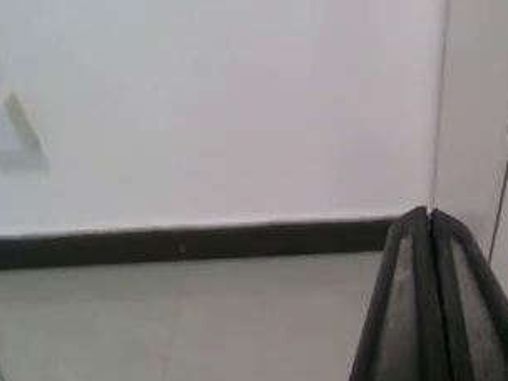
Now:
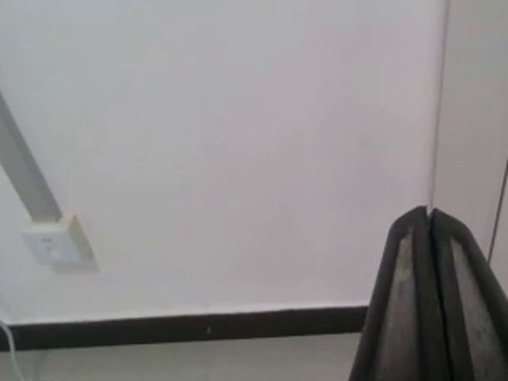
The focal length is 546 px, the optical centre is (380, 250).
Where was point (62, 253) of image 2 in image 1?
[0, 137]
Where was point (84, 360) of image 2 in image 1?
[37, 283]
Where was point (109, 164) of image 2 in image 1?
[49, 18]
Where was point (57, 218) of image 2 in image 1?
out of view
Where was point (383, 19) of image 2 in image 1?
out of view
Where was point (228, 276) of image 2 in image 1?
[201, 178]
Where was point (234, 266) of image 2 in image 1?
[208, 164]
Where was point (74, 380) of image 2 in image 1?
[24, 304]
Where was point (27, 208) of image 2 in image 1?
out of view
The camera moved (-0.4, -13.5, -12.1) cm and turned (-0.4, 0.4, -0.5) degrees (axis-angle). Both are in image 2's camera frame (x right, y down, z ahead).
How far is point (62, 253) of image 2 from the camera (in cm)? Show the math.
In image 1: (0, 137)
Lens distortion: small
Without the rotation = (0, 137) rotated by (0.4, -0.4, 0.5) degrees = (-5, 129)
Shift in y = 129 - 253 = -124 px
Pixels from centre = 129 - 250 = -121 px
Depth = (focal length * move down - pixels from centre * move ahead) / shift = (546 * (-13.5) - (-121) * (-12.1)) / (-124) = (-7371 - 1464.1) / (-124) = -8835.1 / (-124) = 71.3 cm
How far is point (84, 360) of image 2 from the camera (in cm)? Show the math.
In image 1: (37, 283)
Lens distortion: small
Without the rotation = (37, 283) rotated by (0.4, -0.4, 0.5) degrees = (32, 276)
Shift in y = 276 - 360 = -84 px
Pixels from centre = 276 - 250 = 26 px
Depth = (focal length * move down - pixels from centre * move ahead) / shift = (546 * (-13.5) - 26 * (-12.1)) / (-84) = (-7371 - (-314.6)) / (-84) = -7056.4 / (-84) = 84.0 cm
